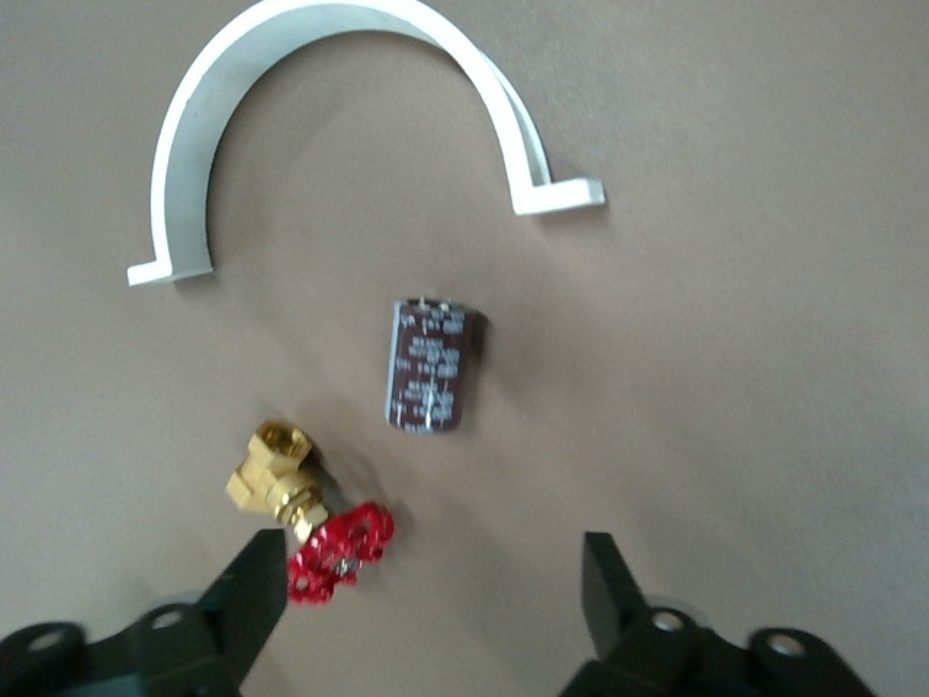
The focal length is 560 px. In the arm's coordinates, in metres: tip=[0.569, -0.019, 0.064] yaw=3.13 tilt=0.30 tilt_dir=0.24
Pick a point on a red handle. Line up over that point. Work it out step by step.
Red handle: pixel (349, 543)
Spot straight below the gripper: (494, 478)
Error right in the image ≈ -0.047 m
Error up in the image ≈ -0.017 m
Image right, in the arm's axes = (cos(yaw), sin(yaw)) = (cos(3.13), sin(3.13)) = (-1.000, 0.012)
Image up, in the arm's axes = (-sin(yaw), cos(yaw)) = (-0.012, -1.000)
Move = error right · image right + error up · image up = -0.047 · (-1.000, 0.012) + (-0.017) · (-0.012, -1.000) = (0.047, 0.016) m
New position = tip + move = (0.569, -0.019) + (0.047, 0.016) = (0.616, -0.003) m
Length of the move = √(0.047² + 0.016²) = 0.050 m
Lined up before moving (within 0.02 m)? 0.050 ≥ 0.02, so no
